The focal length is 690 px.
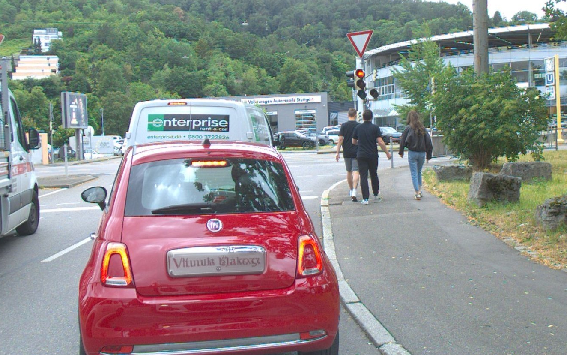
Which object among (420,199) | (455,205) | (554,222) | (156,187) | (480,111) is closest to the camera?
(156,187)

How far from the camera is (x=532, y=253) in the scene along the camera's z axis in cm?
791

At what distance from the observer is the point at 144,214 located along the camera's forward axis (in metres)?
4.29

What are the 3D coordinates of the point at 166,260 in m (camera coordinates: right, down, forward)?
(-0.67, 0.45, 4.04)

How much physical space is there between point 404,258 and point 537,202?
3379mm

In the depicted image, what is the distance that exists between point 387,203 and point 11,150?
22.3 ft

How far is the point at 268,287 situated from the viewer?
409cm

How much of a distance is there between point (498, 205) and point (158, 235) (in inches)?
309

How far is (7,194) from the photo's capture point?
8.71 metres

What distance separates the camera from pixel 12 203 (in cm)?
909

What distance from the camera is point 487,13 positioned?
66.5ft

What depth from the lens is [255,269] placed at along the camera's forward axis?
4.09 m

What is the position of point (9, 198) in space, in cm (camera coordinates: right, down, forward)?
(-343, 24, 887)

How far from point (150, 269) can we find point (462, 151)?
50.6 ft

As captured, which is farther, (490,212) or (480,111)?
(480,111)

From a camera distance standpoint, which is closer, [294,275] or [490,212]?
[294,275]

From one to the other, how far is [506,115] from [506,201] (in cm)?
700

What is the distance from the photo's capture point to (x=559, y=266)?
7.20 m

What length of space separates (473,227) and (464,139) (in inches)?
340

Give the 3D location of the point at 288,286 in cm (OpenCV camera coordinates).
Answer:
(3, 61, 409)

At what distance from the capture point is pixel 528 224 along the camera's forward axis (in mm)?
9272

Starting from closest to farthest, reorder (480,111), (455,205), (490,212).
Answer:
(490,212), (455,205), (480,111)

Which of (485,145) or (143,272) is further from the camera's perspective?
(485,145)
